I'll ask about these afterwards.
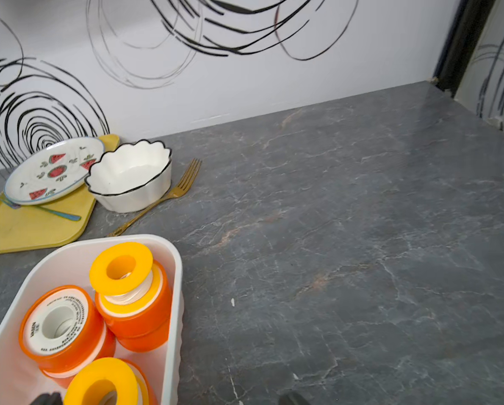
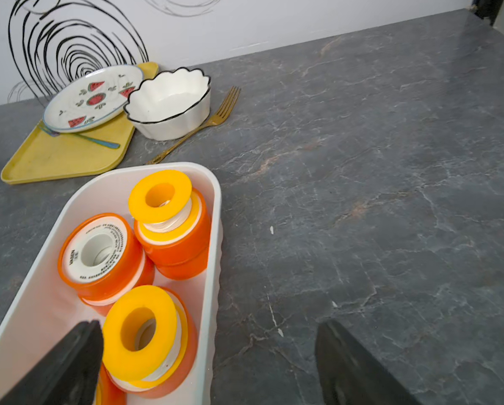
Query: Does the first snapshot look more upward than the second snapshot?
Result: yes
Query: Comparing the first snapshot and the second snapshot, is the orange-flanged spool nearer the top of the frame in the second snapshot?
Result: yes
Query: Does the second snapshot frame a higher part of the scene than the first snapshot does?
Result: no
